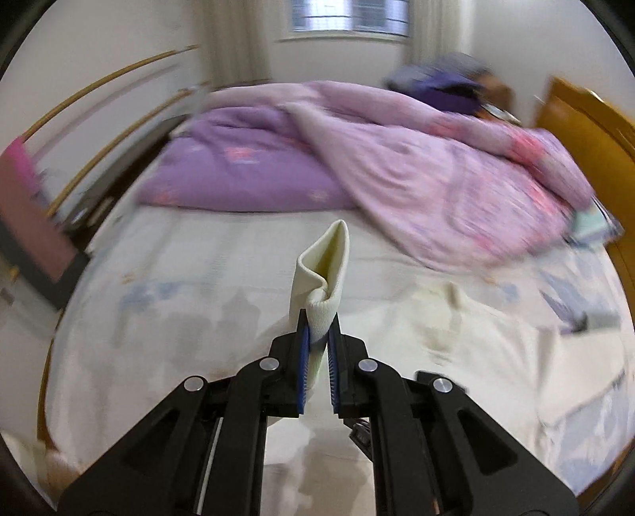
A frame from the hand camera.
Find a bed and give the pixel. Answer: column 178, row 301
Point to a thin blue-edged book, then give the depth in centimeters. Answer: thin blue-edged book not visible
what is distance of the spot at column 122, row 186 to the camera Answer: 114.2 centimeters
